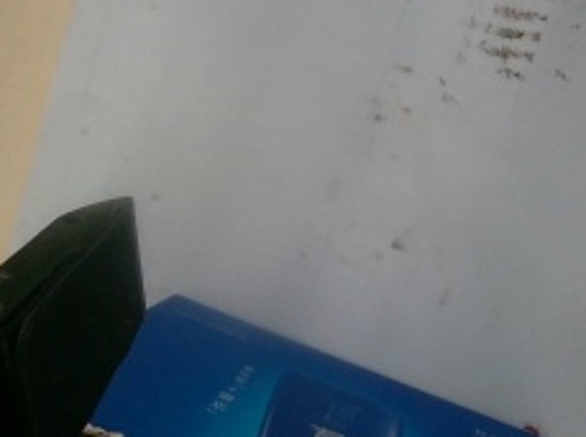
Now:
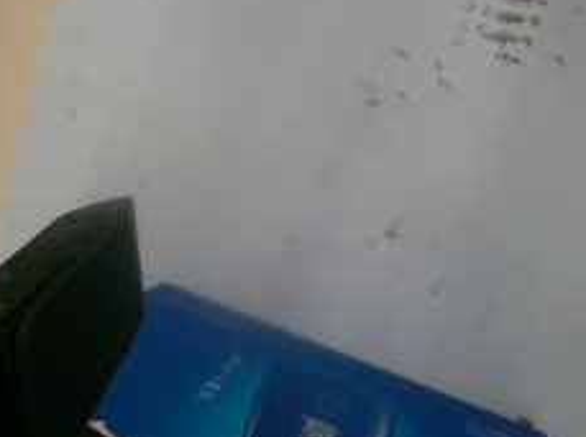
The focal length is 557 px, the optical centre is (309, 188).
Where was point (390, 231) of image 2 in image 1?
[396, 243]
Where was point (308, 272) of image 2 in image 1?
[316, 283]
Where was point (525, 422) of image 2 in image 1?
[532, 430]
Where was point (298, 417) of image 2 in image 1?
[309, 428]
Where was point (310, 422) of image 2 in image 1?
[321, 432]
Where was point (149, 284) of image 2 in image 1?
[158, 294]
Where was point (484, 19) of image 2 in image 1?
[487, 35]
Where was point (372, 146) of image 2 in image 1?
[378, 160]
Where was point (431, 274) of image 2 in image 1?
[437, 285]
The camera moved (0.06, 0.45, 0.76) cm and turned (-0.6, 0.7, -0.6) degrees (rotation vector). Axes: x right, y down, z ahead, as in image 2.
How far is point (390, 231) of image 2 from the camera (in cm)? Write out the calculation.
In image 1: (396, 243)
Lens distortion: small
Without the rotation = (396, 243) rotated by (0.6, -0.7, 0.6) degrees = (388, 238)
Disparity in y = 238 - 231 = 7 px, too small to triangulate
Depth ≈ 32.3 cm
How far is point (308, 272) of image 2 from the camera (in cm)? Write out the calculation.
In image 1: (316, 283)
Lens distortion: small
Without the rotation = (316, 283) rotated by (0.6, -0.7, 0.6) degrees = (308, 277)
Disparity in y = 277 - 272 = 5 px, too small to triangulate
Depth ≈ 33.3 cm
